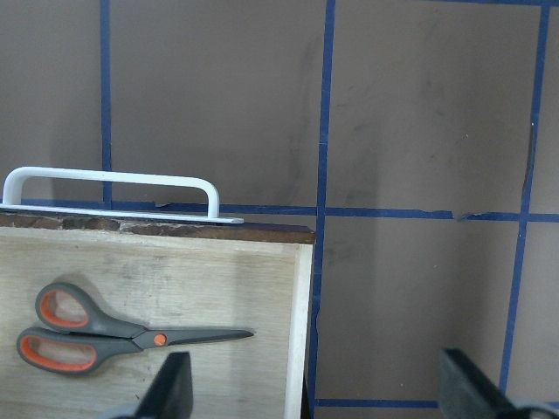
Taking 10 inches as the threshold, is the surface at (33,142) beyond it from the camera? yes
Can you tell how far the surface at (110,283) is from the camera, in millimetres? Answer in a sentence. Along the camera's viewing axis, the surface at (110,283) is 355 millimetres out.
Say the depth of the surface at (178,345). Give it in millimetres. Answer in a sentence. The camera sees the surface at (178,345) at a depth of 358 millimetres.
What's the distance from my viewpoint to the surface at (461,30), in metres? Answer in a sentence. The surface at (461,30) sits 0.444 metres from the camera.
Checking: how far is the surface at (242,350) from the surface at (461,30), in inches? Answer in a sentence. Going straight from the surface at (242,350) to the surface at (461,30) covers 16.0 inches.
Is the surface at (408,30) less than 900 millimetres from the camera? yes
